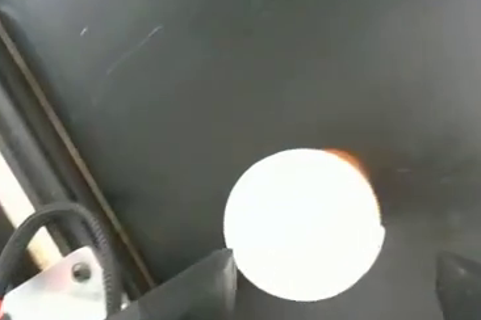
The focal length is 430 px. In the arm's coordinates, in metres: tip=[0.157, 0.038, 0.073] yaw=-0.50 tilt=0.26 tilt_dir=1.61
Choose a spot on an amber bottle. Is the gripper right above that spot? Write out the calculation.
Amber bottle: pixel (305, 224)
Spot straight below the gripper: (340, 258)
Error right in the image ≈ -0.010 m
Error up in the image ≈ 0.009 m
Image right, in the arm's axes = (cos(yaw), sin(yaw)) = (cos(-0.50), sin(-0.50)) = (0.878, -0.479)
Image up, in the arm's axes = (-sin(yaw), cos(yaw)) = (0.479, 0.878)
Move = error right × image right + error up × image up = -0.010 × (0.878, -0.479) + 0.009 × (0.479, 0.878) = (-0.004, 0.013) m
Target = tip + move = (0.157, 0.038) + (-0.004, 0.013) = (0.153, 0.051) m
Distance to move = √((-0.004)² + 0.013²) = 0.014 m
Lined up (within 0.02 m)? 0.014 < 0.02, so yes
